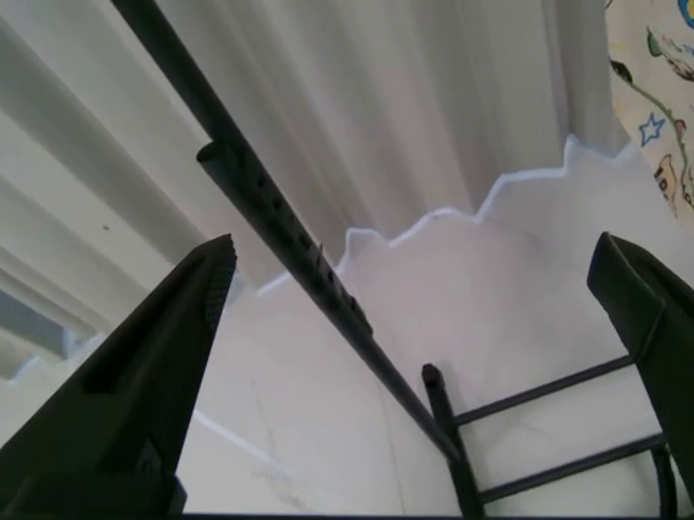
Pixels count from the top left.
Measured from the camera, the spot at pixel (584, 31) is 0.817 m away.
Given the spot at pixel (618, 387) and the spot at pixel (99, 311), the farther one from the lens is the spot at pixel (99, 311).
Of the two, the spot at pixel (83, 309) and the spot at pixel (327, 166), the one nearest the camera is the spot at pixel (327, 166).
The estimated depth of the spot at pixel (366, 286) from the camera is 1.147 m.
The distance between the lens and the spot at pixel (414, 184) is 1.035 m.
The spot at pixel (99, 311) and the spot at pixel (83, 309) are 0.039 m apart.
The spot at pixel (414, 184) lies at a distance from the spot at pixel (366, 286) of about 0.278 m.
